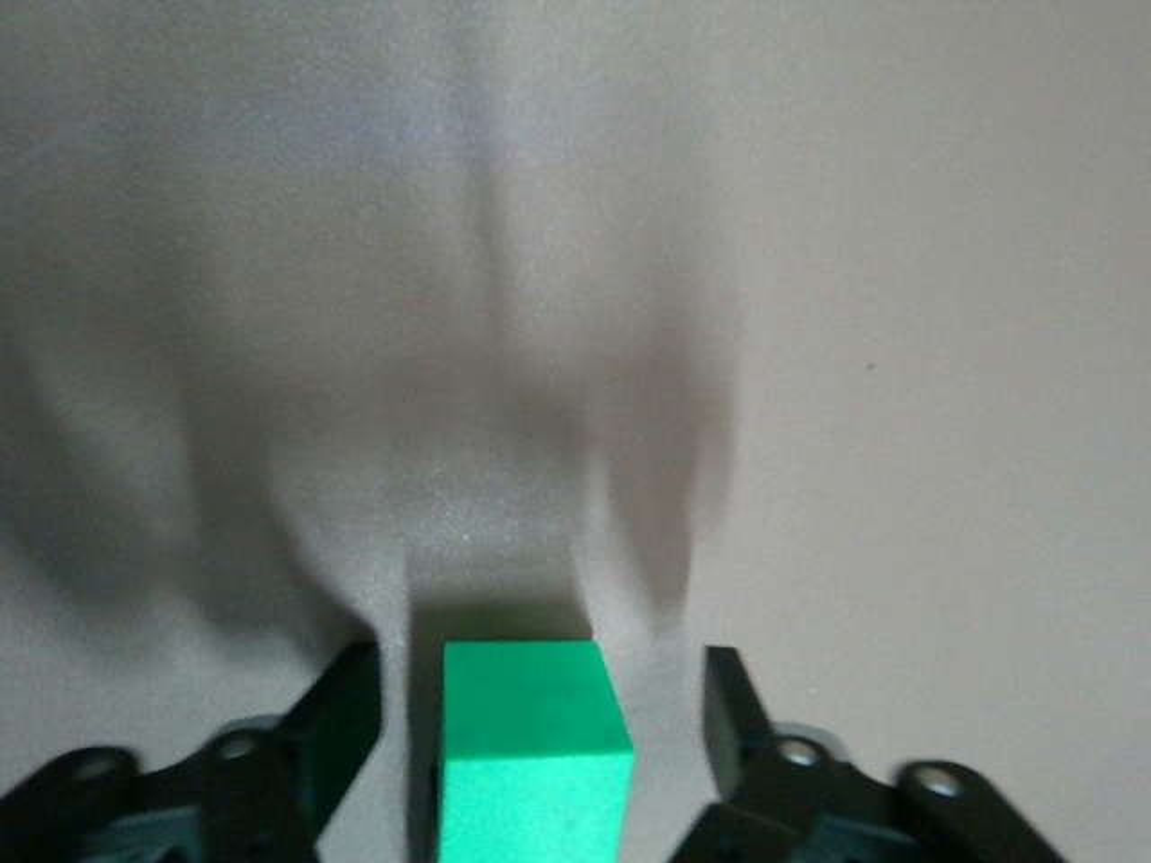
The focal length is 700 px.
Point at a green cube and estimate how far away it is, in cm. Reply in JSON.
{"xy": [535, 756], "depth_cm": 12.7}
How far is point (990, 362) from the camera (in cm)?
16.2
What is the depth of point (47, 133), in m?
0.11
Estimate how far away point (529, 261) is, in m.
0.13
